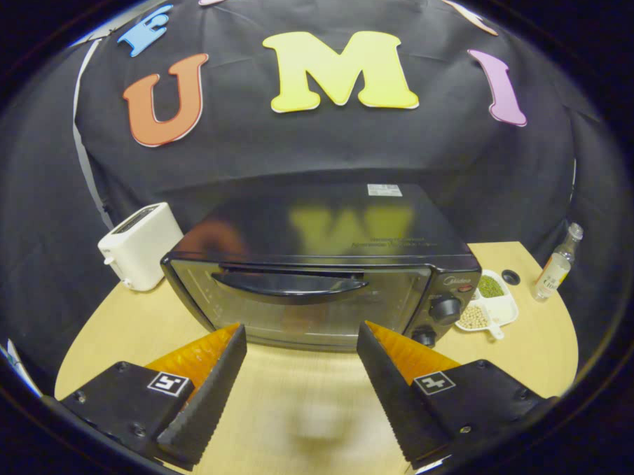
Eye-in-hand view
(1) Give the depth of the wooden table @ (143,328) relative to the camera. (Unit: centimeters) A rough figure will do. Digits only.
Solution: 32
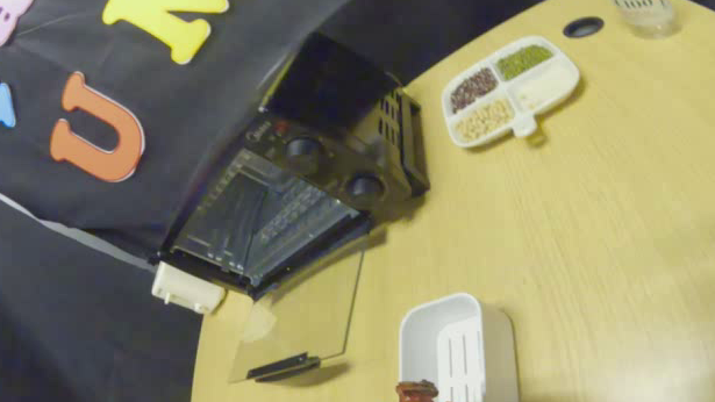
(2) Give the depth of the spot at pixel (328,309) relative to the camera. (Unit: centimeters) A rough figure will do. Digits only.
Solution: 42
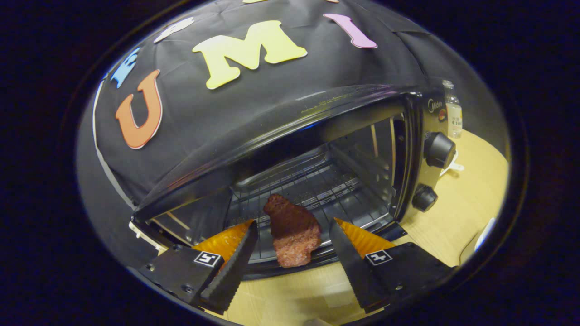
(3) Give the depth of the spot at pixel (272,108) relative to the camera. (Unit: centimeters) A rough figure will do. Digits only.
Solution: 41
